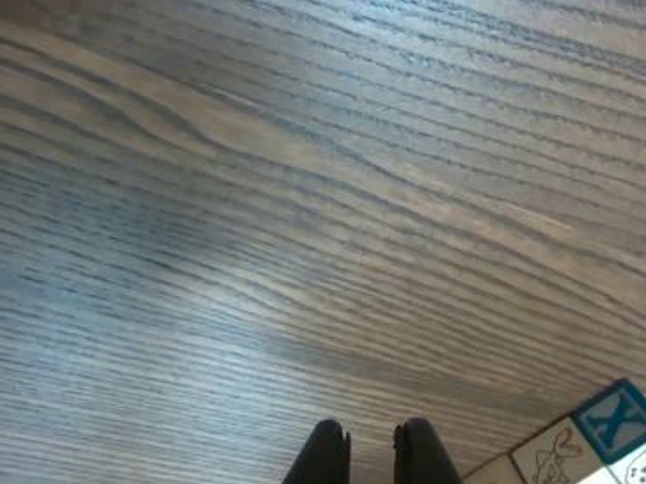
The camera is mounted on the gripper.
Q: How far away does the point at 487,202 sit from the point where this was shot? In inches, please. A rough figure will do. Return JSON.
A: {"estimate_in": 8}
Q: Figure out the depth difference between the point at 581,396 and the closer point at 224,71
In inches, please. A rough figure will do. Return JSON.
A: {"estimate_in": 3}
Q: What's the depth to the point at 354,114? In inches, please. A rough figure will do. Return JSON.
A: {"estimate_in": 7}
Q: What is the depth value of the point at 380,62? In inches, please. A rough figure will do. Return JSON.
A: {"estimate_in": 7}
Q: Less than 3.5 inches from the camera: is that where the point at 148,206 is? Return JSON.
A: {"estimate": false}
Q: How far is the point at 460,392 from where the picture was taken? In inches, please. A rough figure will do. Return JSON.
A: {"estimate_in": 9}
